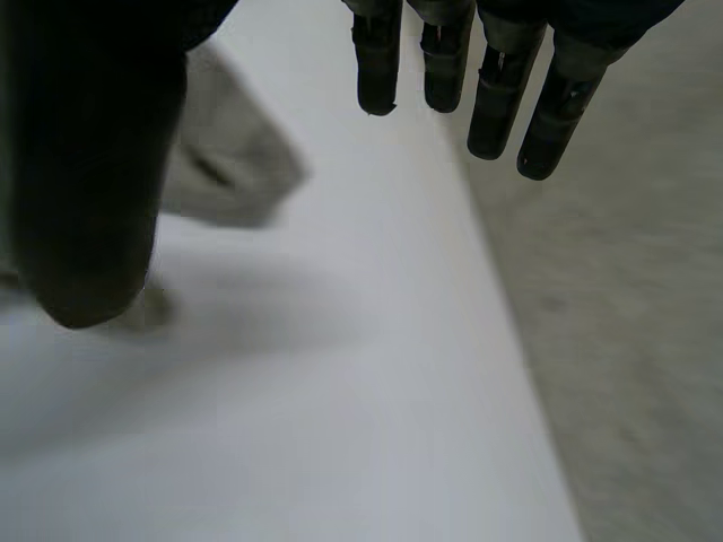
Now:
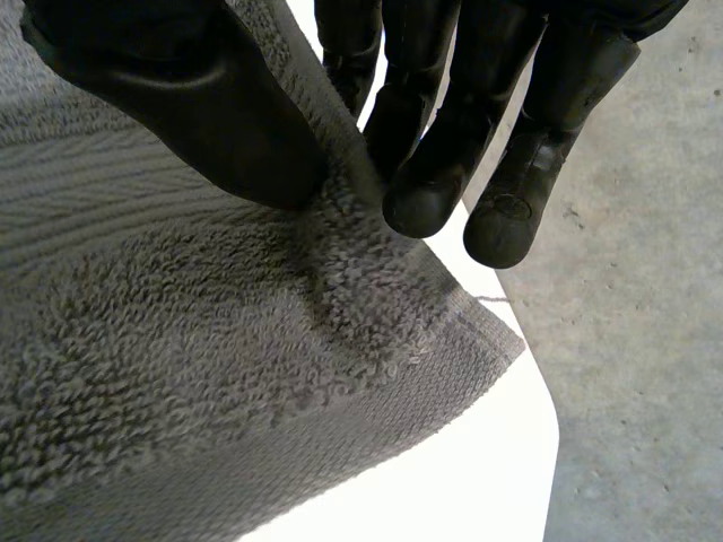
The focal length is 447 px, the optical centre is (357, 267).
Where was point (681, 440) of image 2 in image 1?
out of view
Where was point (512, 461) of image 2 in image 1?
out of view
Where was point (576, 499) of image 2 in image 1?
out of view
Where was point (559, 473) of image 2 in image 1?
out of view
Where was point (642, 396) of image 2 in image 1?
out of view
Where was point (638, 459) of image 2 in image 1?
out of view
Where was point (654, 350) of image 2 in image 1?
out of view
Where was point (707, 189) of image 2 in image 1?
out of view
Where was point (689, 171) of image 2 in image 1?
out of view
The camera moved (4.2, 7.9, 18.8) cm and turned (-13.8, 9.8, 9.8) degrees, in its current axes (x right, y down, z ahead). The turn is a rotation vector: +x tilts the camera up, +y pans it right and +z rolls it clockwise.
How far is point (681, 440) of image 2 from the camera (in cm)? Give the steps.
In image 1: out of view, so can't triangulate
Estimated depth ~ 50.1 cm
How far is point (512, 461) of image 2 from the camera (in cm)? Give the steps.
In image 1: out of view, so can't triangulate
Estimated depth ~ 44.5 cm
